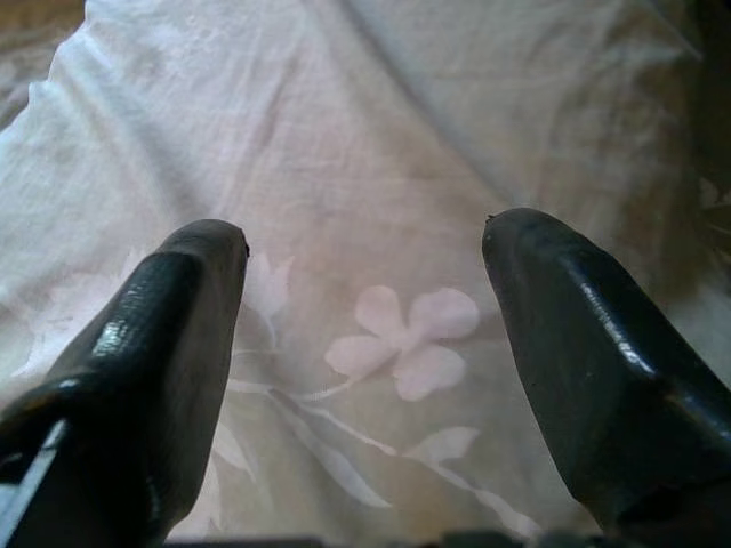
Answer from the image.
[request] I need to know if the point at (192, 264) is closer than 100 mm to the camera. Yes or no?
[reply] Yes
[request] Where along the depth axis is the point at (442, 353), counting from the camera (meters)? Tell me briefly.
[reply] The distance between the lens and the point at (442, 353) is 0.136 m.
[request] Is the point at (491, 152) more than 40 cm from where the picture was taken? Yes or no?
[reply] No
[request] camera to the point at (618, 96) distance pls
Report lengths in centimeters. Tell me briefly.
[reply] In camera coordinates, the point at (618, 96) has a depth of 16.2 cm.
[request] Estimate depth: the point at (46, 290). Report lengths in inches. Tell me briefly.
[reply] The depth of the point at (46, 290) is 7.3 in.
